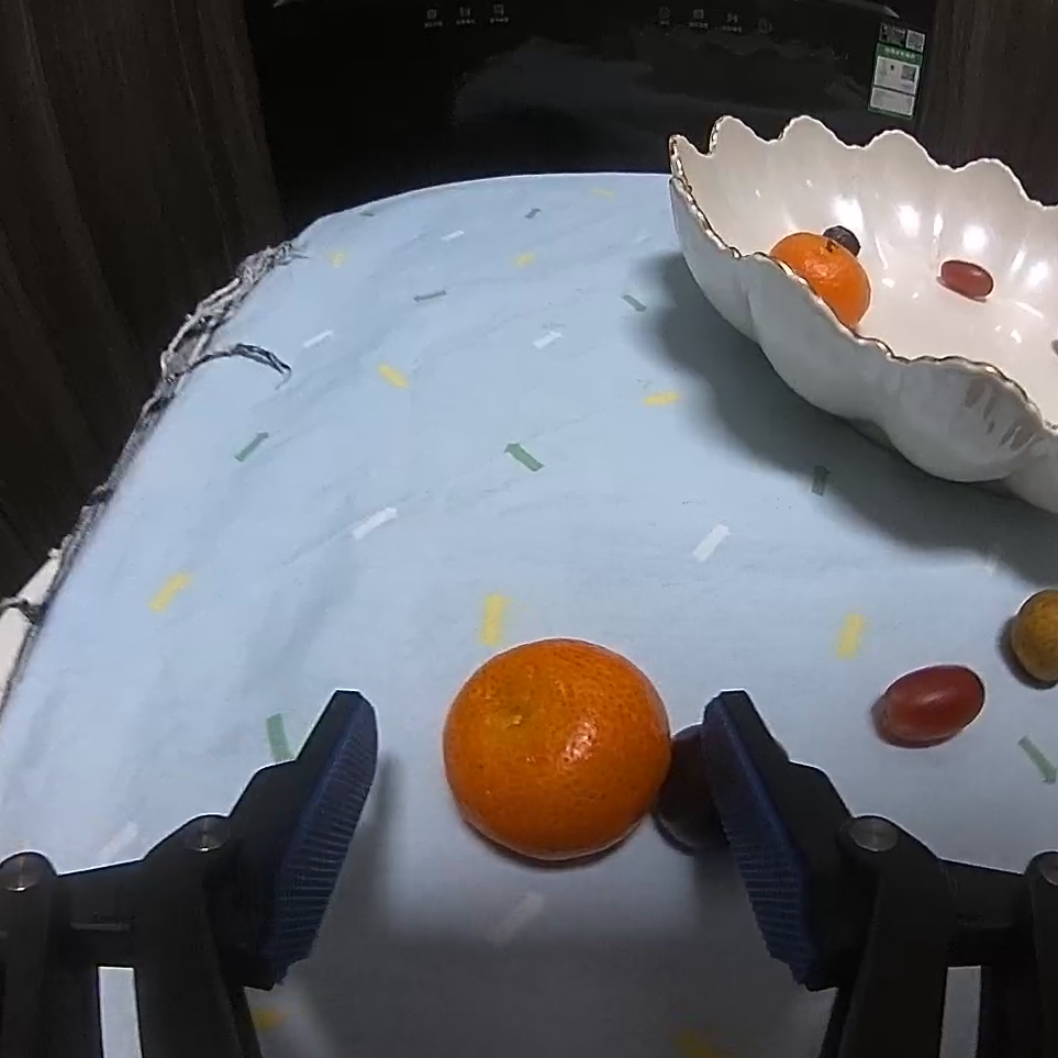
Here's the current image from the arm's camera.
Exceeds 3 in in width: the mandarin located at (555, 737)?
no
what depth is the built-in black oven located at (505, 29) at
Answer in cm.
~44 cm
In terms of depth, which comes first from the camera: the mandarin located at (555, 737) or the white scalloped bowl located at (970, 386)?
the mandarin
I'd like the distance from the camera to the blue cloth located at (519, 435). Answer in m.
~0.22 m
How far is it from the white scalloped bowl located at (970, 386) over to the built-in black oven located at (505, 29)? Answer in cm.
~49 cm
